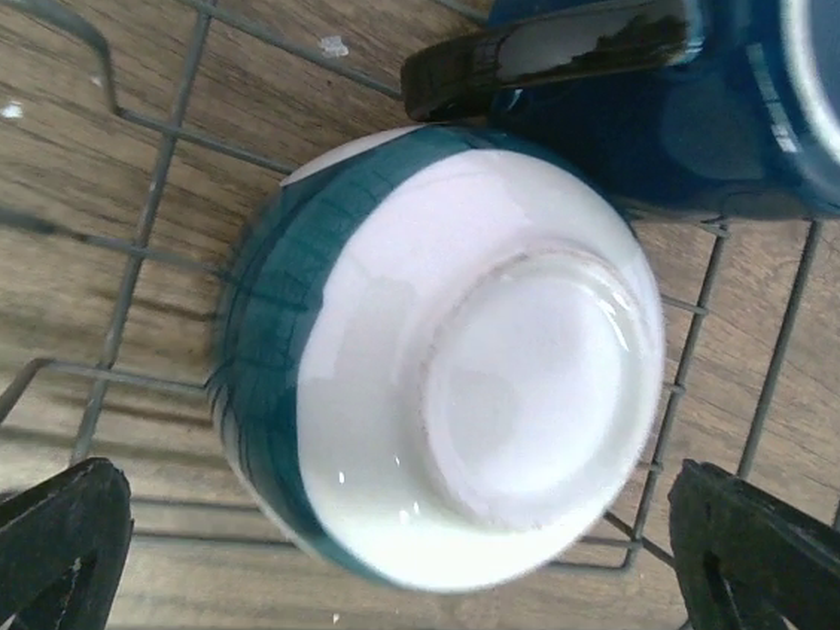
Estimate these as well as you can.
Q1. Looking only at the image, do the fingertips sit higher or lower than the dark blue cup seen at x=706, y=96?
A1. lower

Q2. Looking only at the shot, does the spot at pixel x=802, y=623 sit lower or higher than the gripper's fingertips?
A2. lower

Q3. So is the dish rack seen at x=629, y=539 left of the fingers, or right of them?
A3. right

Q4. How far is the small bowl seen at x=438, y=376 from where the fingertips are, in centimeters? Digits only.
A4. 2.1

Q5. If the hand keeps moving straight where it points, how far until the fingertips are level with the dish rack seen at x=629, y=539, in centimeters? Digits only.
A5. 10.8

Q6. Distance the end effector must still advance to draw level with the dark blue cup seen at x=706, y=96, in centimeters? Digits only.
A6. 4.2

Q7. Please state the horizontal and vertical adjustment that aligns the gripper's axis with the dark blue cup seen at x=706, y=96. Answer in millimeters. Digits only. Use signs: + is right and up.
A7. +57, +58

